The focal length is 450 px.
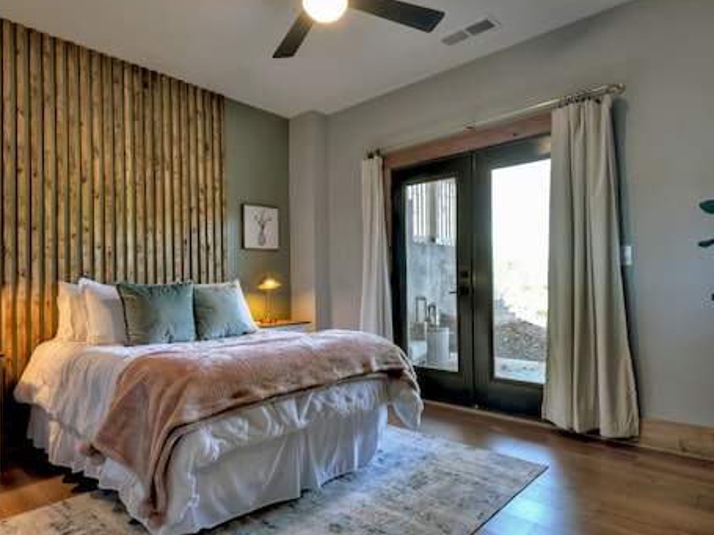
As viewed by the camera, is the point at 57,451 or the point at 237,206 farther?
the point at 237,206

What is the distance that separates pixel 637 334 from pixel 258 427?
2444 mm

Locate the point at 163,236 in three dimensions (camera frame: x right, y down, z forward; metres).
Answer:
(-1.64, -0.27, 3.71)

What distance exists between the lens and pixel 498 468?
2589 millimetres

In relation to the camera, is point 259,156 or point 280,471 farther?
point 259,156

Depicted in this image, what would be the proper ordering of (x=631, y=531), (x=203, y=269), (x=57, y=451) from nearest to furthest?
1. (x=631, y=531)
2. (x=57, y=451)
3. (x=203, y=269)

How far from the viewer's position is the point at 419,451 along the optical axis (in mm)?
2845

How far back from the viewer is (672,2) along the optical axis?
2839 mm

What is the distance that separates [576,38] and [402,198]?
178cm

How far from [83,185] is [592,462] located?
3.86 metres

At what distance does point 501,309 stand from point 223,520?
2519mm

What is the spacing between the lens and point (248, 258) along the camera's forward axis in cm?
444

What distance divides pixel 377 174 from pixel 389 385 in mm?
2210

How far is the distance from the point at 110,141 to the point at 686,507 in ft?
13.8

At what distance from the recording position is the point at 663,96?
2.86 m

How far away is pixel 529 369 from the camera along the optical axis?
3478 mm

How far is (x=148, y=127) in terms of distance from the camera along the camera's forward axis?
11.9 feet

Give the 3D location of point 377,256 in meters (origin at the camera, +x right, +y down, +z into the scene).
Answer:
(0.18, -0.10, 4.20)

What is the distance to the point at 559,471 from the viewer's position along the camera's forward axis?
2.57 meters

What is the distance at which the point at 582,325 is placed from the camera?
3.05m

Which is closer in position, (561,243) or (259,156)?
(561,243)

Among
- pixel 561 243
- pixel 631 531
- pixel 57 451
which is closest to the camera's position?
pixel 631 531

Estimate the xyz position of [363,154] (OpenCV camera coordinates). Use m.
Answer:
(0.05, -1.13, 4.48)
